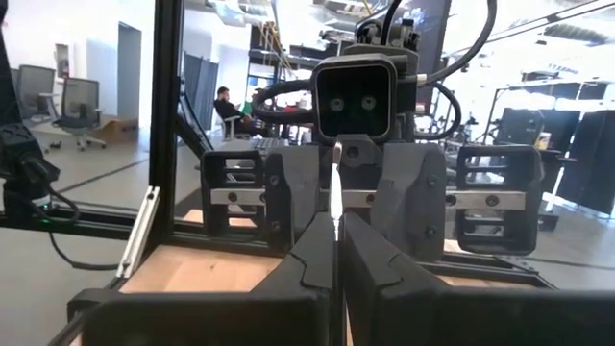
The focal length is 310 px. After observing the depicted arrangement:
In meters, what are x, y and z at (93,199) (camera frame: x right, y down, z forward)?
(-1.806, 0.204, 2.652)

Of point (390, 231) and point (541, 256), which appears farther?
point (541, 256)

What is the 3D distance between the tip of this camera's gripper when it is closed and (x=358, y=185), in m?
0.076

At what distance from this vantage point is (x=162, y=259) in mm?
504

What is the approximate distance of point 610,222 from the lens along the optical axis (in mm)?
3933

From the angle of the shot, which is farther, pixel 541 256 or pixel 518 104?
pixel 518 104

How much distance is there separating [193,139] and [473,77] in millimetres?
5058

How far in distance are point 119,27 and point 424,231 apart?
5568 mm

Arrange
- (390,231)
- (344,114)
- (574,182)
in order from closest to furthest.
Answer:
(390,231) → (344,114) → (574,182)

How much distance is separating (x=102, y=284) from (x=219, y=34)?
4.755 metres

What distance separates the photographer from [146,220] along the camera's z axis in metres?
0.497

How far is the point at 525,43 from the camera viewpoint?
422.0 centimetres

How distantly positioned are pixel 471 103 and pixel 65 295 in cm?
519.3

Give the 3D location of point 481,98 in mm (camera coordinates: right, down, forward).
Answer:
(2593, -1128, 4536)

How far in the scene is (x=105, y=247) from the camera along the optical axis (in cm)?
52.3

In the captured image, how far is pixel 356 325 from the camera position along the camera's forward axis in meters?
0.079

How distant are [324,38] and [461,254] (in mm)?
4389

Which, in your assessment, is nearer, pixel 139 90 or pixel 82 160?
pixel 82 160

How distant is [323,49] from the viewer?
14.906 feet

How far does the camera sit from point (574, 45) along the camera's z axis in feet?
13.101

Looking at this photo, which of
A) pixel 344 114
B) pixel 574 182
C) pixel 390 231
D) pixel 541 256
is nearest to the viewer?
pixel 390 231

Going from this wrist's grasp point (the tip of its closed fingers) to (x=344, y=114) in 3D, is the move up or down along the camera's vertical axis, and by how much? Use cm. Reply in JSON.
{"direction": "up", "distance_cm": 5.6}

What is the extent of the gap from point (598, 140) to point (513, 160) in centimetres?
514.2

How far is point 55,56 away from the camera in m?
3.893

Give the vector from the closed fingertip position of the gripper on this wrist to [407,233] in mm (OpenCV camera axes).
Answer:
(41, 10, 48)

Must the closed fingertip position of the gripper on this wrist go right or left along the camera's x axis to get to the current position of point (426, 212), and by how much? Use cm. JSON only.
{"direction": "right", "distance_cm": 5.0}

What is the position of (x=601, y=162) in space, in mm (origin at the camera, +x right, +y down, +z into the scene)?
(3685, -158, 3847)
